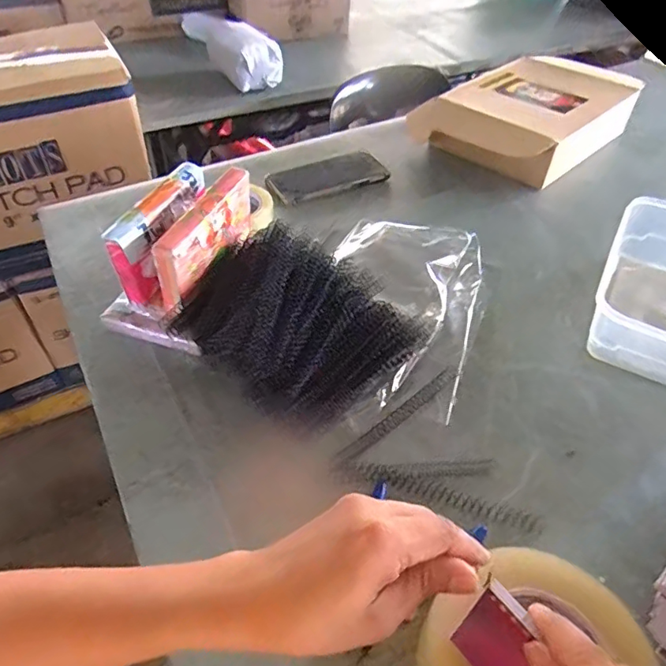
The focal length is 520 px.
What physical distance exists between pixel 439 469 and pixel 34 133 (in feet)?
3.32

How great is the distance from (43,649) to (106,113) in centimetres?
104.0

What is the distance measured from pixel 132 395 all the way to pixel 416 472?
27.0 centimetres

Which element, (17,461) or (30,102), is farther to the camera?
(17,461)

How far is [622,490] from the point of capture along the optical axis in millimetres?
437

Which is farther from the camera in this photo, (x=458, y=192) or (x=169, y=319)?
(x=458, y=192)

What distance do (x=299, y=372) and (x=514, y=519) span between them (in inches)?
8.26

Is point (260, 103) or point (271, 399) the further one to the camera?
point (260, 103)

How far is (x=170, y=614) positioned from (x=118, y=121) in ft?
3.47

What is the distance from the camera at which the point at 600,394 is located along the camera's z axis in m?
0.51

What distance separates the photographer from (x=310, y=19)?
1699mm

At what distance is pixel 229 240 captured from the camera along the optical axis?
56.7cm

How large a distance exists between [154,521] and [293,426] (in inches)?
5.31

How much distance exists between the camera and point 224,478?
441 mm

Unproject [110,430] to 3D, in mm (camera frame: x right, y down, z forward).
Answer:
(-202, 88, 470)

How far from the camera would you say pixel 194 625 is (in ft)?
0.80

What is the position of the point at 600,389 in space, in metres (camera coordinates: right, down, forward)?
(0.257, 0.054, 0.513)

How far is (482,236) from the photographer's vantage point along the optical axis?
2.268 ft

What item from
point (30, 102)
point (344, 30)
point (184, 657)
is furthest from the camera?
point (344, 30)

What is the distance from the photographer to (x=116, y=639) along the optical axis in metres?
0.25

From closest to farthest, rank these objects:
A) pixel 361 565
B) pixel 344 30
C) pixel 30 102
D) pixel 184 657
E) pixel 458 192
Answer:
pixel 361 565 < pixel 184 657 < pixel 458 192 < pixel 30 102 < pixel 344 30

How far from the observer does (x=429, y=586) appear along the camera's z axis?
9.95 inches

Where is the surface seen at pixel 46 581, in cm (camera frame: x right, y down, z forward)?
(-15.4, 13.3, 27.9)
